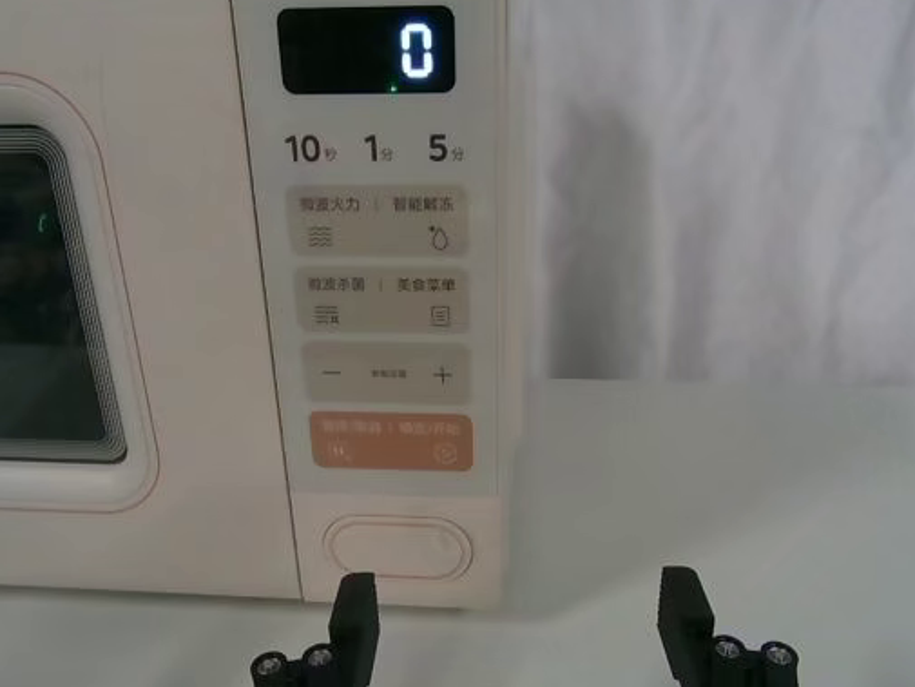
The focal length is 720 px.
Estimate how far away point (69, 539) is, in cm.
28.7
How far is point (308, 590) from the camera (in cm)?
28.7
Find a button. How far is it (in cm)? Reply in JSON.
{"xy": [401, 548], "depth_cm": 27.6}
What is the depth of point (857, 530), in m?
0.359
